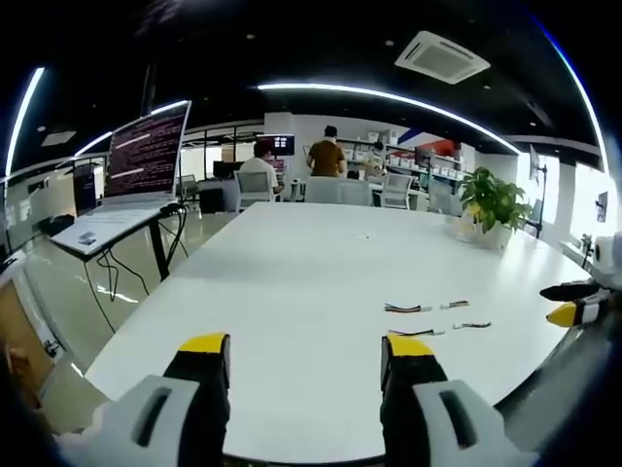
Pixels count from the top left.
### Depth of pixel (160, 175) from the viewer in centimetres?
37

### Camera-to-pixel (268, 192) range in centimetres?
235

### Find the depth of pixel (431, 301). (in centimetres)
34

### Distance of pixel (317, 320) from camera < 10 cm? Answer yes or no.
no

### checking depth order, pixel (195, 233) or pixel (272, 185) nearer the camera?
pixel (272, 185)

